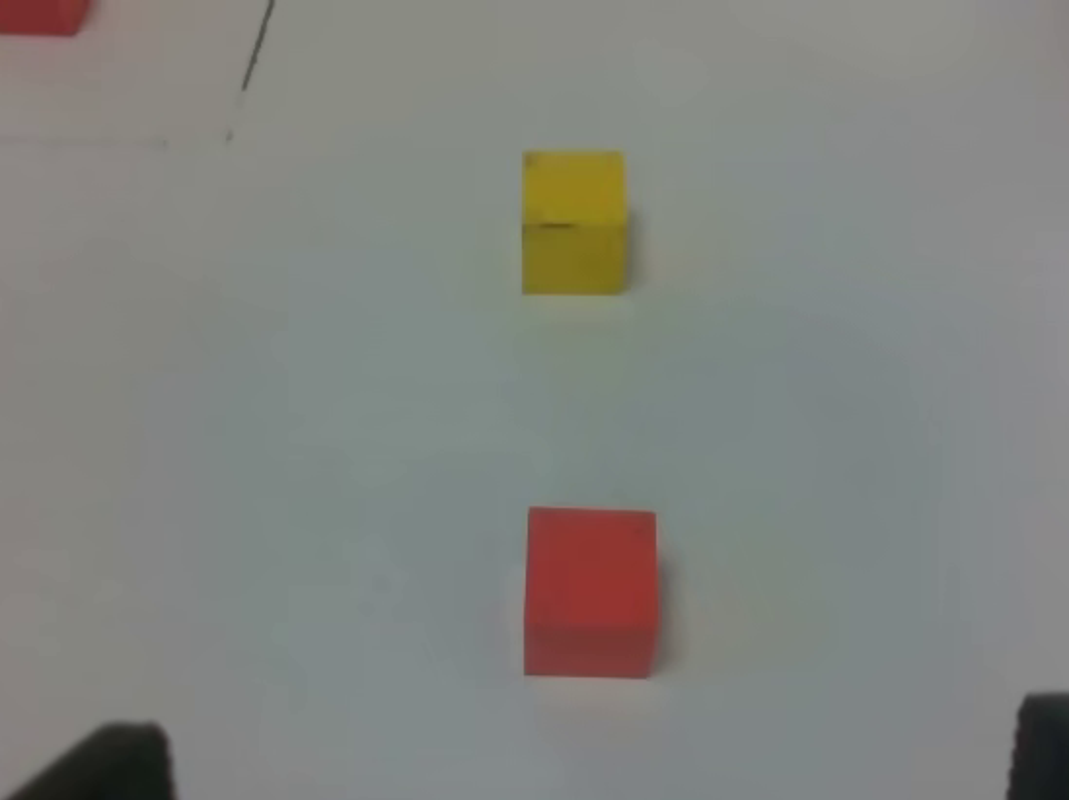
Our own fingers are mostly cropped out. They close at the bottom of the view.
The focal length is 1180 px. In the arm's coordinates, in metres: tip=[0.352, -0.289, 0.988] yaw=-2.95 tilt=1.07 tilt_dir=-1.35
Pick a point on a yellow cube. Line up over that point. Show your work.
Yellow cube: at (575, 222)
Where the gripper would land: below the image
Error right in the image ≈ 0.012 m
Error up in the image ≈ 0.299 m
Image right, in the arm's axes = (cos(yaw), sin(yaw)) = (cos(-2.95), sin(-2.95)) = (-0.982, -0.190)
Image up, in the arm's axes = (-sin(yaw), cos(yaw)) = (0.190, -0.982)
Move = error right * image right + error up * image up = 0.012 * (-0.982, -0.190) + 0.299 * (0.190, -0.982) = (0.045, -0.296) m
Target = tip + move = (0.352, -0.289) + (0.045, -0.296) = (0.397, -0.585) m
Distance to move = sqrt(0.045^2 + (-0.296)^2) = 0.299 m
Lined up already (within 0.02 m)? 0.299 >= 0.02, so no
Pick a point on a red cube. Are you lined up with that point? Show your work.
Red cube: at (590, 594)
Where the gripper would land: below the image
Error right in the image ≈ 0.013 m
Error up in the image ≈ 0.140 m
Image right, in the arm's axes = (cos(yaw), sin(yaw)) = (cos(-2.95), sin(-2.95)) = (-0.982, -0.190)
Image up, in the arm's axes = (-sin(yaw), cos(yaw)) = (0.190, -0.982)
Move = error right * image right + error up * image up = 0.013 * (-0.982, -0.190) + 0.140 * (0.190, -0.982) = (0.014, -0.140) m
Target = tip + move = (0.352, -0.289) + (0.014, -0.140) = (0.366, -0.429) m
Distance to move = sqrt(0.014^2 + (-0.140)^2) = 0.141 m
Lined up (within 0.02 m)? 0.141 >= 0.02, so no
